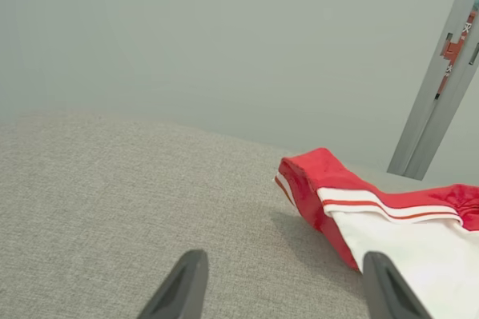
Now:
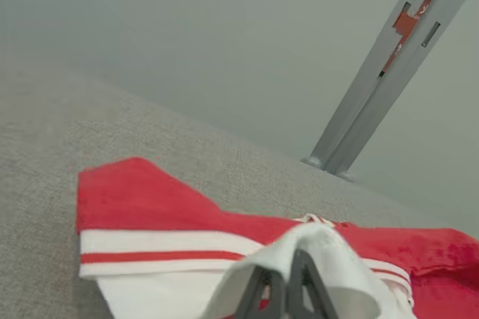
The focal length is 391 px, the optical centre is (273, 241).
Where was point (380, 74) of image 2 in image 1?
[436, 96]
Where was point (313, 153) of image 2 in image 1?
[389, 170]
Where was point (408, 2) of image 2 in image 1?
[450, 33]
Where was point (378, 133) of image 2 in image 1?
[444, 145]
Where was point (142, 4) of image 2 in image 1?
[238, 80]
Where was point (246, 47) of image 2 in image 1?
[320, 96]
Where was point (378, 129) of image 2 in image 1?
[443, 141]
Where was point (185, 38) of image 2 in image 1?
[271, 99]
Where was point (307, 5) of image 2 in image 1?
[365, 54]
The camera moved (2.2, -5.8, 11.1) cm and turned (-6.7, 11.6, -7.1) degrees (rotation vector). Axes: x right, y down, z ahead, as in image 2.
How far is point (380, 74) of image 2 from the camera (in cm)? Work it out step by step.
In image 1: (436, 96)
Lens distortion: small
Corrected for the turn = (436, 96) rotated by (6.7, -11.6, 7.1) degrees = (373, 70)
Parallax in x = 373 - 380 = -7 px, too small to triangulate
Depth by eye ~ 58.6 cm
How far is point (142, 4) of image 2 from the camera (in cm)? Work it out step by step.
In image 1: (238, 80)
Lens distortion: too large to triangulate
Depth by eye ~ 52.9 cm
